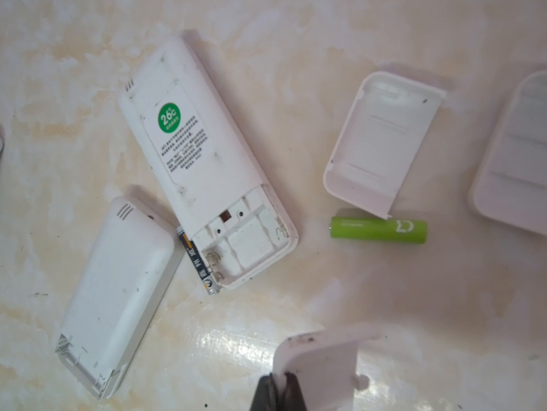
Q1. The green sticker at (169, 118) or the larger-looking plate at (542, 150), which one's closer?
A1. larger-looking plate

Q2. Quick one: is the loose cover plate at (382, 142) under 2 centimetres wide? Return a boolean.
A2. false

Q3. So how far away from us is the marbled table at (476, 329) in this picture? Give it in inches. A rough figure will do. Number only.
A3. 5

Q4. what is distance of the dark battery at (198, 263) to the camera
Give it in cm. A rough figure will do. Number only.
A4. 16

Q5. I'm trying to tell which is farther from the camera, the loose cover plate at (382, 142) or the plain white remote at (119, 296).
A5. plain white remote

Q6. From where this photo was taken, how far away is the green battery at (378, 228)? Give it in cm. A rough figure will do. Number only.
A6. 13

